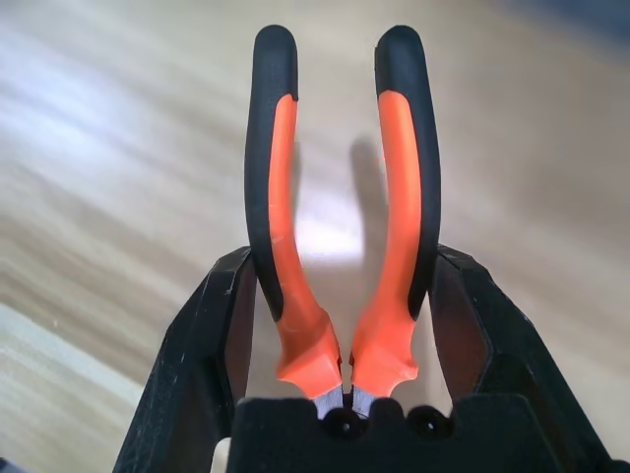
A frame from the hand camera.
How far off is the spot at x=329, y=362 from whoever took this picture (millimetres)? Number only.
115
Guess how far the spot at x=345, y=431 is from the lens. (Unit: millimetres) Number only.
61
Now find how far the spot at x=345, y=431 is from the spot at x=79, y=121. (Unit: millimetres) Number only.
194
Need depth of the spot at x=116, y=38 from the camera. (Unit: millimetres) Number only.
196
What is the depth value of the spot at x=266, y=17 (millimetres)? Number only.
195
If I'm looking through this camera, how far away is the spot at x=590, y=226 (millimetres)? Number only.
172
